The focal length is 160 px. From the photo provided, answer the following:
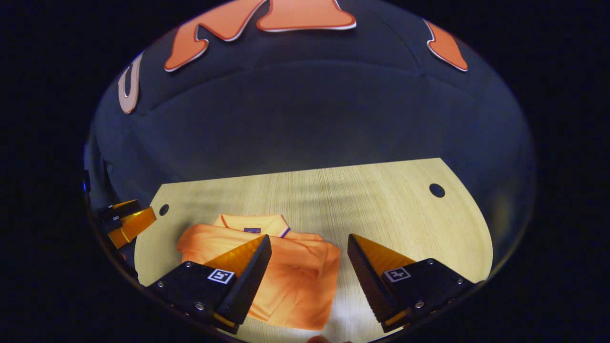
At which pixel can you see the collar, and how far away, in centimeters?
[255,223], 31.3 centimeters

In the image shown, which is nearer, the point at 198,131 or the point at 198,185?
the point at 198,131

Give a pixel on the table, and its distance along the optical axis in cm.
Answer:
(381, 199), 31.8 cm

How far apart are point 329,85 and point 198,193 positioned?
50.0cm

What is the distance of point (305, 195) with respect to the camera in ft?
1.188

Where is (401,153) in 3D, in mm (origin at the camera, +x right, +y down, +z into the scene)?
(262, -69, 360)

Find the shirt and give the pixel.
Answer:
(295, 276)

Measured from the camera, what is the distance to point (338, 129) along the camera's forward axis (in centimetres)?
30.1

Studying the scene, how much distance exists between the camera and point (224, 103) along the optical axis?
0.754 ft

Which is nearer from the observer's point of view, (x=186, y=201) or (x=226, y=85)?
(x=226, y=85)

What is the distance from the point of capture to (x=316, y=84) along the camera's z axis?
21.9 centimetres

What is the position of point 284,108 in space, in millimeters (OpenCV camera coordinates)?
(-40, -141, 256)

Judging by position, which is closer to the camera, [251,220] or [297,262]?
[297,262]

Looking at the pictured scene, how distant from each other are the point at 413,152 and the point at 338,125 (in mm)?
254

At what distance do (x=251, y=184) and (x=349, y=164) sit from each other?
27.3 cm

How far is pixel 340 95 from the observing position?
238 mm

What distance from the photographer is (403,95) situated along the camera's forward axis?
0.224 metres

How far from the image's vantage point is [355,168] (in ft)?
1.283

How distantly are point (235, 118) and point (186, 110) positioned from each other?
0.123 m

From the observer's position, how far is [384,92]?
8.85 inches
